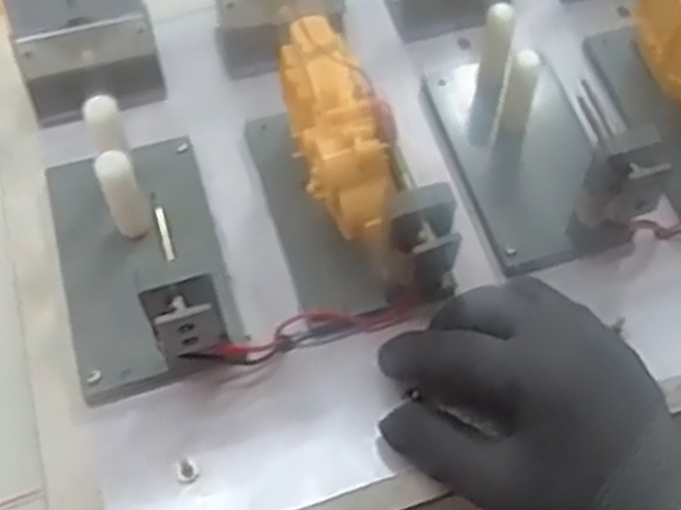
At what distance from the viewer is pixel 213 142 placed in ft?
1.569

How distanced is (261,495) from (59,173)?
0.182 meters

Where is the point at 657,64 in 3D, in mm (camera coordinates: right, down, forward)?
(166, -100, 472)

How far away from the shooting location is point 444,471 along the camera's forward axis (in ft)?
1.215

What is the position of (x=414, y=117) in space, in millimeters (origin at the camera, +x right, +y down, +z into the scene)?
(39, -72, 480)

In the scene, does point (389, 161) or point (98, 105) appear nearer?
point (389, 161)

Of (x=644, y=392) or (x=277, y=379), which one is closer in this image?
(x=644, y=392)

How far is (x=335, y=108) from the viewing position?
1.256 feet

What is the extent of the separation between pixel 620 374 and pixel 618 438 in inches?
1.08

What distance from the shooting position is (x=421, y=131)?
1.558 feet

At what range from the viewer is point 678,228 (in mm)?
446

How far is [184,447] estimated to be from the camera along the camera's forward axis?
15.67 inches

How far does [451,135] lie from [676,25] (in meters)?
0.125

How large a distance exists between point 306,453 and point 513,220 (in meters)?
0.144

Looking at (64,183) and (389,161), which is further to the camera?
(64,183)

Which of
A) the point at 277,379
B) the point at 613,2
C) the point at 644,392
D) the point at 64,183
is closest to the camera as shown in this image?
the point at 644,392

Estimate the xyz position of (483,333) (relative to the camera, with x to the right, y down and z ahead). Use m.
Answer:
(0.057, 0.031, 0.370)

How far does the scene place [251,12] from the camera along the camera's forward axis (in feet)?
1.522

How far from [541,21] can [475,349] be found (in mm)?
240

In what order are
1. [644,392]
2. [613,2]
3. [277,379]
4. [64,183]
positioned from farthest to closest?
[613,2] → [64,183] → [277,379] → [644,392]

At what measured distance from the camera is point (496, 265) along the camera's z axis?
1.423 feet

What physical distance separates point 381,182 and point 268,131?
10.9 centimetres

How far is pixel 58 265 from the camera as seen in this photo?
0.435 meters
